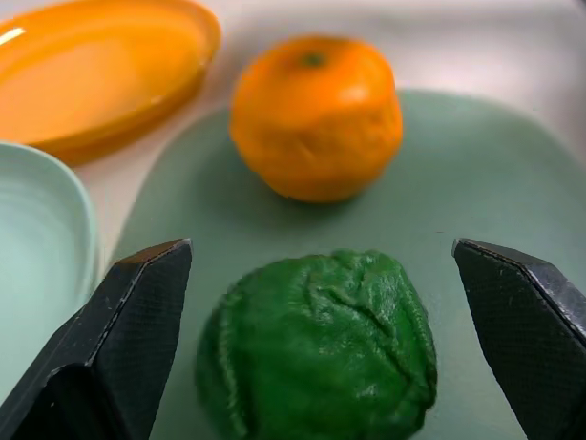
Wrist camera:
Q1. please estimate depth for the spot at pixel [392, 142]
Round it. Say it as you would aloud.
A1. Sixteen centimetres

Q2. In this picture, how far from the camera is the ball at [317, 346]? Round it. Say it as you would aloud.
A2. Nine centimetres

Q3. what depth is the spot at pixel [189, 227] at
Round it. Say it as you would aloud.
A3. Eighteen centimetres

Q4. Could you tell me how far apart the ball at [317, 346] and the spot at pixel [392, 142] really are? Round it. Say it as you would aloud.
A4. Ten centimetres

Q5. Which is nearest the camera out of the spot at pixel [71, 257] and the spot at pixel [375, 294]?
A5. The spot at pixel [375, 294]

Q6. How much is the distance from the spot at pixel [375, 294] to the spot at pixel [345, 137]? Round it. Say it as you would aloud.
A6. Seven centimetres

